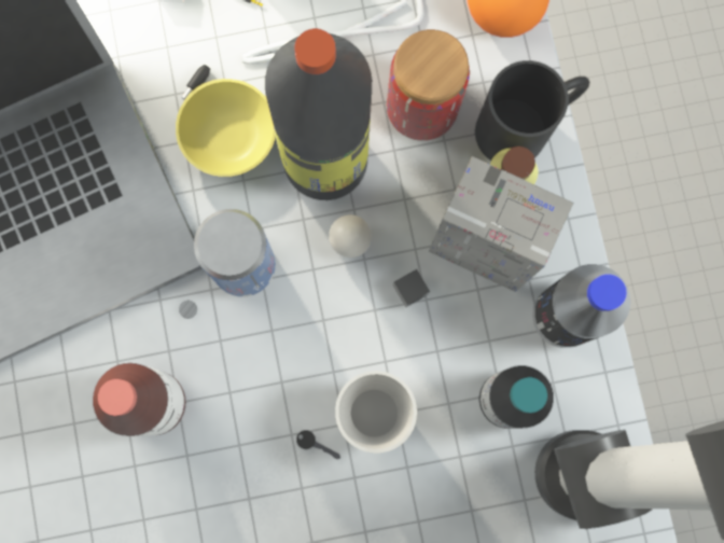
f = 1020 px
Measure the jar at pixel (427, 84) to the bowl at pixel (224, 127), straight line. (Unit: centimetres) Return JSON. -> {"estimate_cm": 23.6}
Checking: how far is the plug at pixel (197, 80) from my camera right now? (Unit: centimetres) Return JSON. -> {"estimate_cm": 105.7}
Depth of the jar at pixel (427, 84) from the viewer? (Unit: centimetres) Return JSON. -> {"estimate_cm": 94.0}
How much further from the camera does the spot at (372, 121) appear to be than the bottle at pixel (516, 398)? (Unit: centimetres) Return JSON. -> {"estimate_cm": 17.0}
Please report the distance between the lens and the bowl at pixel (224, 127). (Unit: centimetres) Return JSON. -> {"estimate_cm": 106.0}
